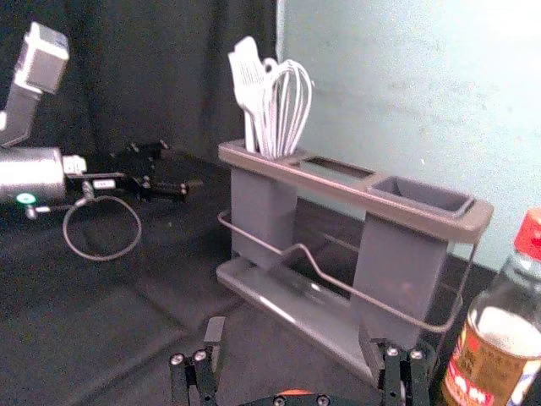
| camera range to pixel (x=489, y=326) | 21.6 centimetres |
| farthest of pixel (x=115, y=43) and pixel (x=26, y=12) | Pixel (x=115, y=43) |
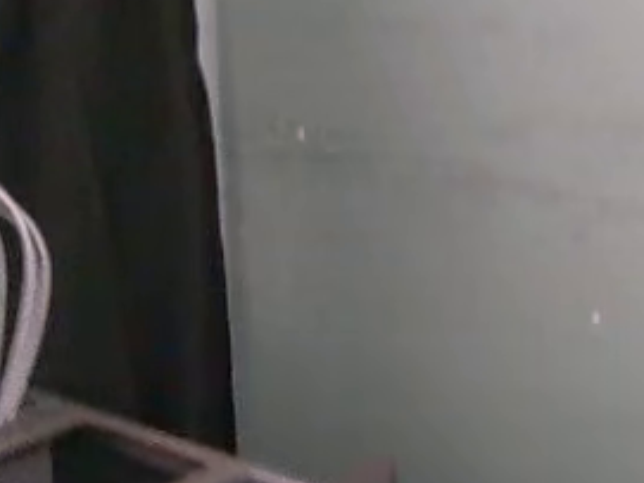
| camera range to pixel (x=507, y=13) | 75.6 centimetres |
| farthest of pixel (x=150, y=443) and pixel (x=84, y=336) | Pixel (x=84, y=336) |
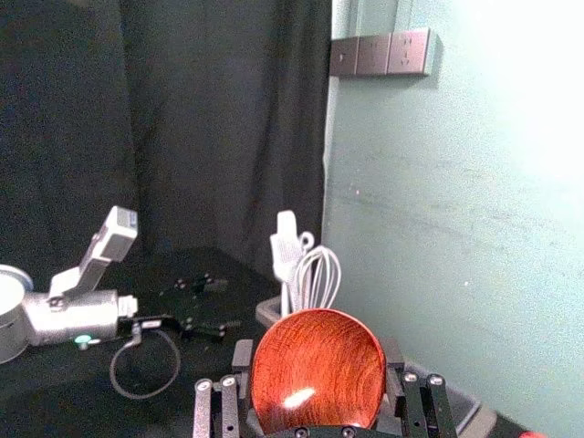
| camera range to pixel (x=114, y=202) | 78.8 centimetres |
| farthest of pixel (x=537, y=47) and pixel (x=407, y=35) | Pixel (x=407, y=35) |
